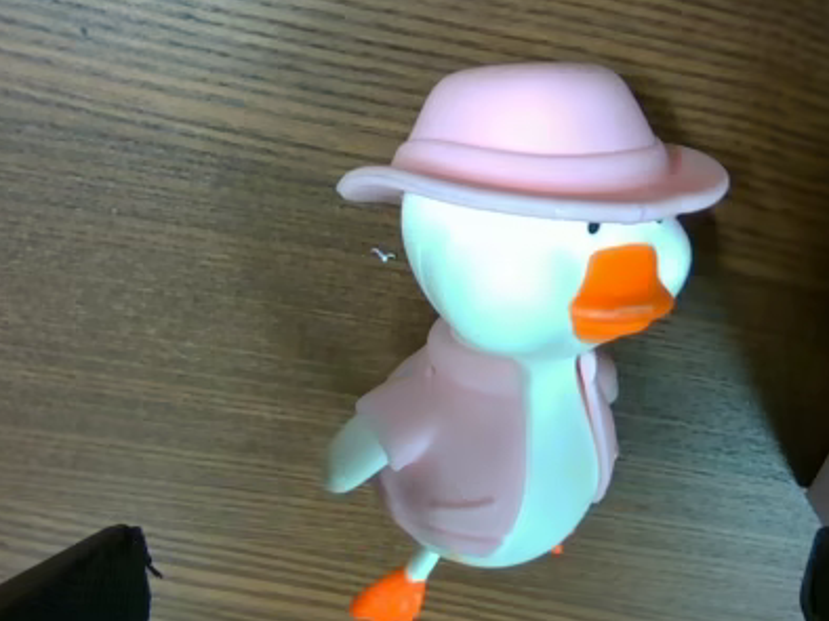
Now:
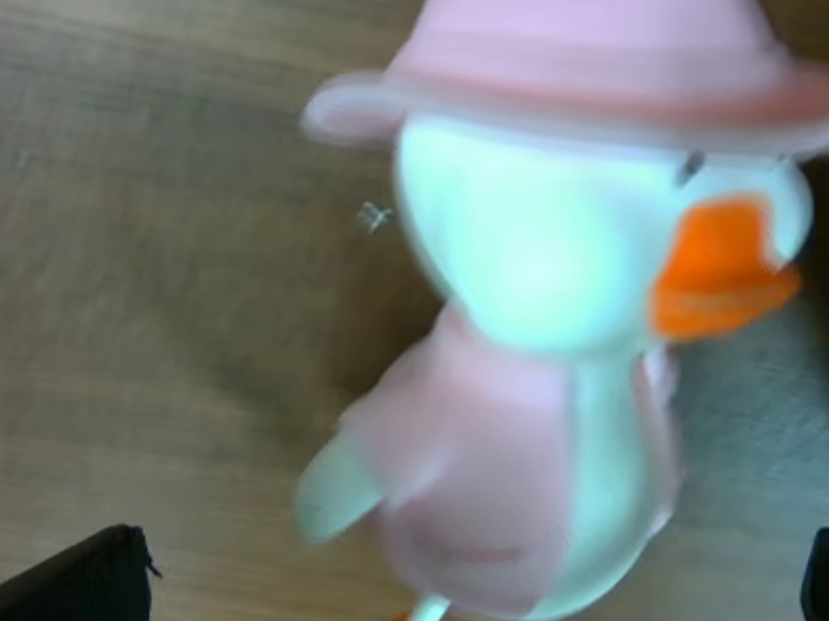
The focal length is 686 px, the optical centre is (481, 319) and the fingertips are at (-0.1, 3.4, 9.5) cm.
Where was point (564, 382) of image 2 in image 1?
[520, 375]
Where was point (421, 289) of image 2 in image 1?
[417, 313]
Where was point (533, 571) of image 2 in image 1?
[497, 517]
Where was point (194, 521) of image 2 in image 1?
[226, 506]
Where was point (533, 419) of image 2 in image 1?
[498, 402]
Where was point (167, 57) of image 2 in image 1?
[228, 142]
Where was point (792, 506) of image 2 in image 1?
[722, 494]
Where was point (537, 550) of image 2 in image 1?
[500, 500]
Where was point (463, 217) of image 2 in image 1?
[446, 260]
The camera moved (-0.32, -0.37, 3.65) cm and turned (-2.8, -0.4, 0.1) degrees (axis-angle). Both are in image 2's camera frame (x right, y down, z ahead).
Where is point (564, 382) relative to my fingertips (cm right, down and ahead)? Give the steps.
Match in image 1: (520, 375)
Lens distortion: small
Corrected for the turn = (520, 375) rotated by (2.8, 0.4, -0.1) degrees = (525, 341)
Shift in y = 341 - 382 = -41 px
Pixels from centre = 341 - 319 = 22 px
Depth = (focal length * move down - pixels from centre * move ahead) / shift = (686 * (-0.37) - 22 * 3.65) / (-41) = (-253.82 - 80.3) / (-41) = -334.12 / (-41) = 8.1 cm
Right of the camera = (x - centre x) * depth / focal length = (564 - 481) * 8.1 / 686 = 1.0 cm
Down from the camera = (y - centre y) * depth / focal length = (382 - 319) * 8.1 / 686 = 0.7 cm
Offset = (right, down, depth) - fingertips = (1.0, 0.7, 8.1) - (-0.1, 3.4, 9.5) = (1.1, -2.7, -1.4) cm
Between the fingers? no
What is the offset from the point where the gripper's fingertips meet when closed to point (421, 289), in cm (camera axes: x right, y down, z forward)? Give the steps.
Match in image 1: (417, 313)
Lens distortion: small
Corrected for the turn = (417, 313) rotated by (2.8, 0.4, -0.1) degrees = (422, 280)
Shift in y = 280 - 289 = -9 px, too small to triangulate
Estimated depth ~ 13.1 cm
Right of the camera = (x - centre x) * depth / focal length = (421 - 481) * 13.1 / 686 = -1.1 cm
Down from the camera = (y - centre y) * depth / focal length = (289 - 319) * 13.1 / 686 = -0.6 cm
Offset = (right, down, depth) - fingertips = (-1.1, -0.6, 13.1) - (-0.1, 3.4, 9.5) = (-1.0, -4.0, 3.6) cm
Between the fingers? no
